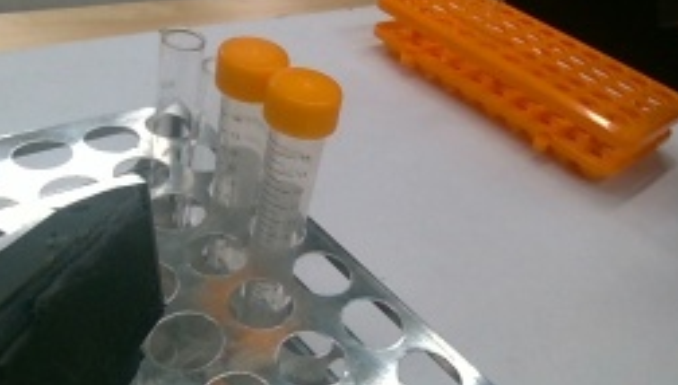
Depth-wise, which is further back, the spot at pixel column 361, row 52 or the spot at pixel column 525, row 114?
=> The spot at pixel column 361, row 52
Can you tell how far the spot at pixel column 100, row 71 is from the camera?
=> 15.7 inches
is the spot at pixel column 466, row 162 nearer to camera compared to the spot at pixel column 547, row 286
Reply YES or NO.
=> NO
